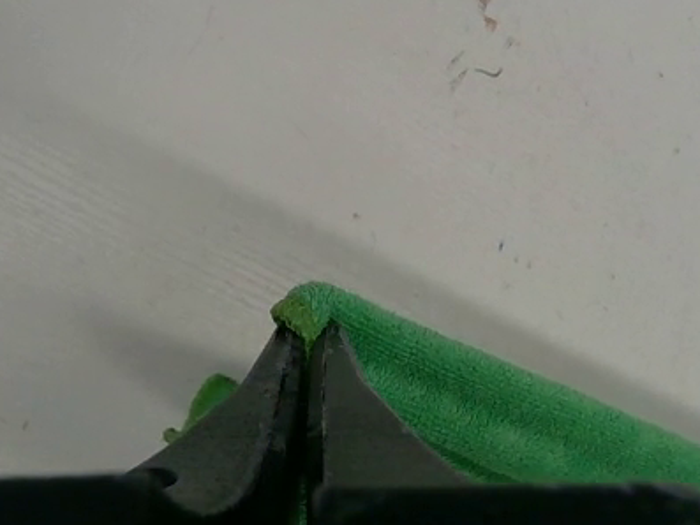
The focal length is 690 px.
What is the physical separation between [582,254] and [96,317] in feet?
0.782

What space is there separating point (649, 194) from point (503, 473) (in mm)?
257

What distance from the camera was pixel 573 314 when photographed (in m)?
0.351

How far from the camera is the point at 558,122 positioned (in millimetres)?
362

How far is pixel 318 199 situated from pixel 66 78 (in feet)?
0.384

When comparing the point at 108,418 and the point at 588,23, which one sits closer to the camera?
the point at 108,418

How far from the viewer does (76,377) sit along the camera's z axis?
0.266 m

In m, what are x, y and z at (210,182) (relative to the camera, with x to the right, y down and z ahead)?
(-0.060, -0.035, 0.293)

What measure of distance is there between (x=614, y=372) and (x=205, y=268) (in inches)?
8.45

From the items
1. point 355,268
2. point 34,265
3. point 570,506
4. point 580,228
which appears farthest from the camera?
point 580,228

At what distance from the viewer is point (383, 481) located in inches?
2.84

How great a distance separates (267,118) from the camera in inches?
12.00

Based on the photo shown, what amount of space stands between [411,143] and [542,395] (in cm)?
18.0

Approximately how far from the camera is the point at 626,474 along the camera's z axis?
0.187 m

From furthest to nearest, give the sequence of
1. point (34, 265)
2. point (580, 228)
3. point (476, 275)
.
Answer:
point (580, 228) → point (476, 275) → point (34, 265)

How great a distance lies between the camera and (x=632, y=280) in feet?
1.202

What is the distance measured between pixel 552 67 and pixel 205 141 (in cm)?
19.4

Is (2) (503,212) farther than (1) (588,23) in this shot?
No

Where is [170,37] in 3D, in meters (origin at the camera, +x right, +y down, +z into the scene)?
(-0.078, -0.098, 0.294)

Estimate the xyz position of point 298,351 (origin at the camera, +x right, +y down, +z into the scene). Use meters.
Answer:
(-0.009, 0.016, 0.127)

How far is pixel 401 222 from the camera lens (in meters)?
0.322

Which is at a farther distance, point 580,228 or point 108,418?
point 580,228

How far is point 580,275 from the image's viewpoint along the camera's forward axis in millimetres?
355
